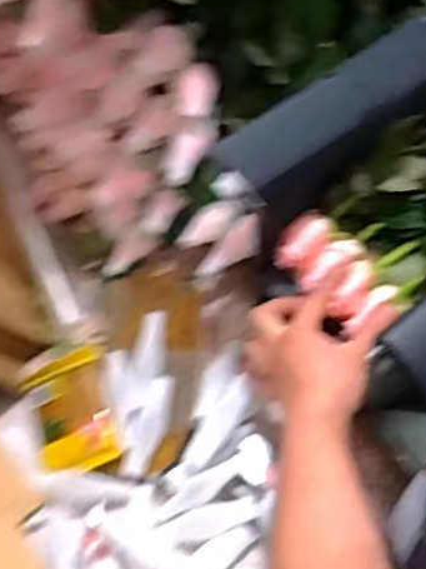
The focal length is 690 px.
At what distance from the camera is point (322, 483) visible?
1.367ft

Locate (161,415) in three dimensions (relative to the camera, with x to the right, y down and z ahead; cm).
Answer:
(-4.5, 11.7, 60.7)

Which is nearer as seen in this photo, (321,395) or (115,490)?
(321,395)

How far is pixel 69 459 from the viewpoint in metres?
0.60

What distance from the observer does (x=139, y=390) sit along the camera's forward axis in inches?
24.19

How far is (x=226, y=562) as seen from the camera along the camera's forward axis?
0.54 m

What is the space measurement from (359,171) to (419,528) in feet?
1.14

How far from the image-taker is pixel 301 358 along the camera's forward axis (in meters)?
0.51

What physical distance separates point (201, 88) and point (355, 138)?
6.33 inches

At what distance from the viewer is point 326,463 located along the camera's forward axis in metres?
0.43

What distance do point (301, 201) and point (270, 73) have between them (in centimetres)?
15.0

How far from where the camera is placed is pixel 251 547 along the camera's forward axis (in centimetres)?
55.0

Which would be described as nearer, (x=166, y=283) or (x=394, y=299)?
(x=394, y=299)

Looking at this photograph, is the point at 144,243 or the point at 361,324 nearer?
the point at 361,324

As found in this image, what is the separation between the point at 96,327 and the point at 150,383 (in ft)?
0.35

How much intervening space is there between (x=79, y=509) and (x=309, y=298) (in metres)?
0.27

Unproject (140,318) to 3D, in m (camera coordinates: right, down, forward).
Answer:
(-0.069, 0.033, 0.666)

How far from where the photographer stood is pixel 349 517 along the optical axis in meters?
0.39

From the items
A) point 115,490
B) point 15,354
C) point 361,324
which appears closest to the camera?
point 361,324

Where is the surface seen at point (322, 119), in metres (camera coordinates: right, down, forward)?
(0.084, -0.124, 0.539)

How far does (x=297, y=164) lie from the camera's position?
0.53 m

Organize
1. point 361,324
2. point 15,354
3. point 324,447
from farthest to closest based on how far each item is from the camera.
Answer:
point 15,354 > point 361,324 > point 324,447

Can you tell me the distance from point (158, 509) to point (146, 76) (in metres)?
0.38
